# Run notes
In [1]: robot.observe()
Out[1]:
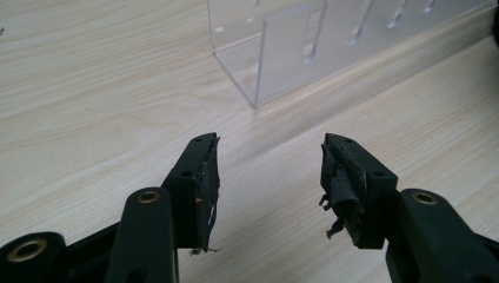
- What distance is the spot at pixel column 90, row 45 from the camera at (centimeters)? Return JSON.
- {"value_cm": 21.6}
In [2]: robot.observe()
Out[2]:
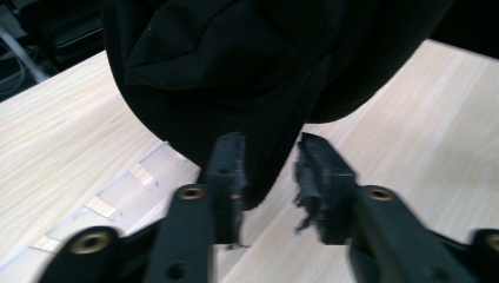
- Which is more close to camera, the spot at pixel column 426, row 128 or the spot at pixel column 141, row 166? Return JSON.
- {"value": "spot at pixel column 141, row 166"}
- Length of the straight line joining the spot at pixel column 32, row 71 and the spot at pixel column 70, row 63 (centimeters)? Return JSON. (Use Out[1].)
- {"value_cm": 2.7}
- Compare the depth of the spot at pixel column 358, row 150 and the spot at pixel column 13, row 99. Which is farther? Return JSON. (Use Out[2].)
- {"value": "spot at pixel column 13, row 99"}
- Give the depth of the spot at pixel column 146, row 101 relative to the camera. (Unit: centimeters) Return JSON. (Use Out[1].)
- {"value_cm": 19.1}
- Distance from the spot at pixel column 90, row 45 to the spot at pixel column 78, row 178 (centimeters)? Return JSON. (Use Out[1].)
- {"value_cm": 12.3}
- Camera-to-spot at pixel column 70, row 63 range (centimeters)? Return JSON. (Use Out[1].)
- {"value_cm": 20.6}
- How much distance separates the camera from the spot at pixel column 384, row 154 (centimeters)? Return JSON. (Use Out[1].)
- {"value_cm": 17.7}
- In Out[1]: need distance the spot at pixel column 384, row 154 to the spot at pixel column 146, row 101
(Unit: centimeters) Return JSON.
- {"value_cm": 17.5}
